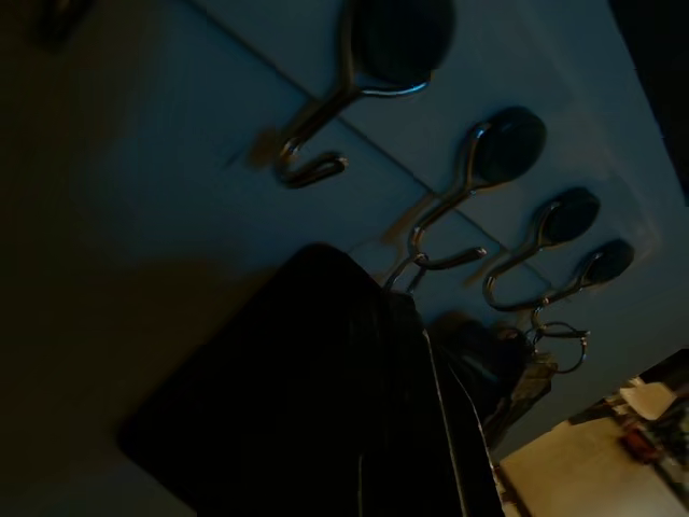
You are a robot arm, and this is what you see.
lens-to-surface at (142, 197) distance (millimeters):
98
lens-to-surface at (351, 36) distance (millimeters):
81
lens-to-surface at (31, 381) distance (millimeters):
126
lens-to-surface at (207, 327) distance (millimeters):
128
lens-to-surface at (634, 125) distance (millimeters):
130
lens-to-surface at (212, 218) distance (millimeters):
107
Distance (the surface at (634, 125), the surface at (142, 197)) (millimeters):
140
